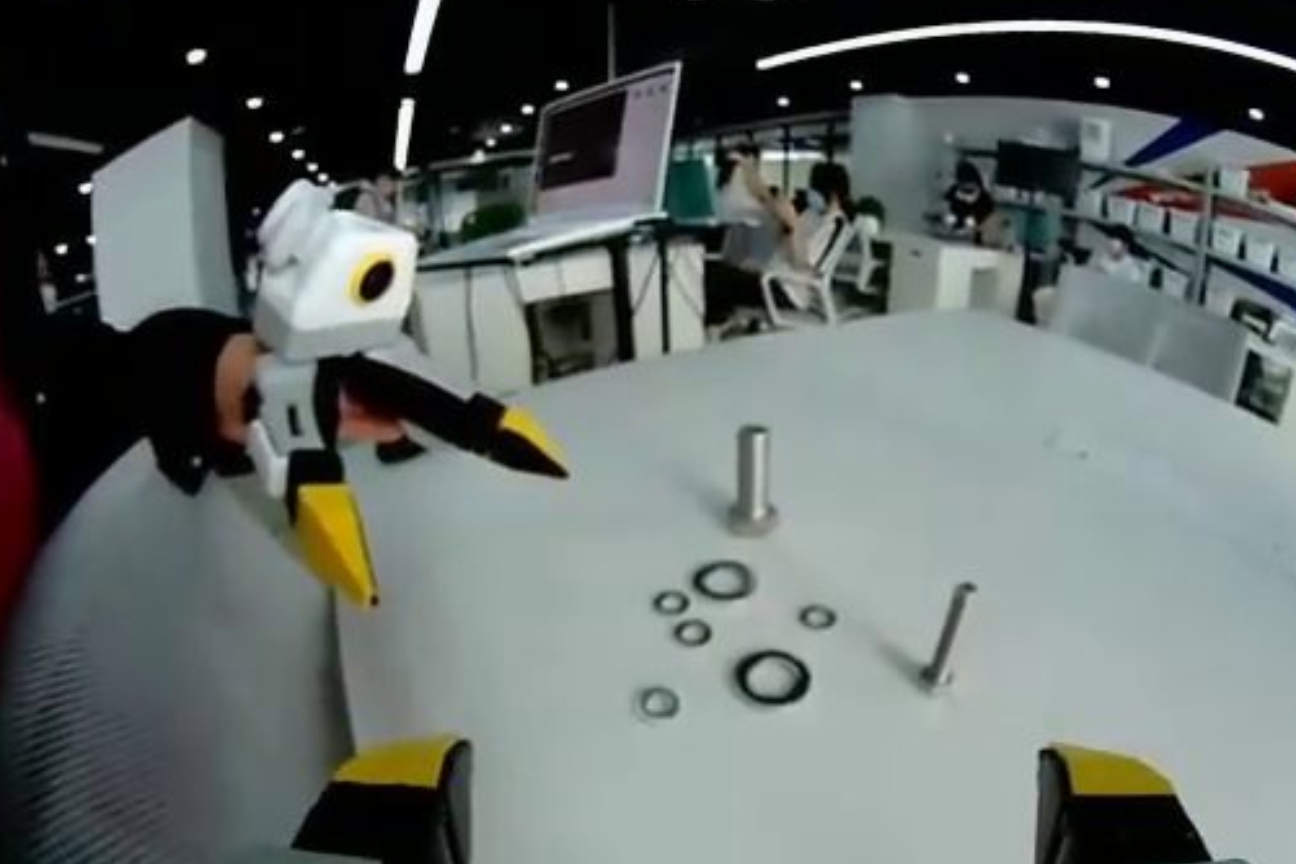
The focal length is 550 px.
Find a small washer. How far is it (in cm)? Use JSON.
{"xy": [754, 663], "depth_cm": 25.2}
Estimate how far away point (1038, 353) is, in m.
0.779
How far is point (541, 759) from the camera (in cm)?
20.4
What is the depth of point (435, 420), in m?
0.257
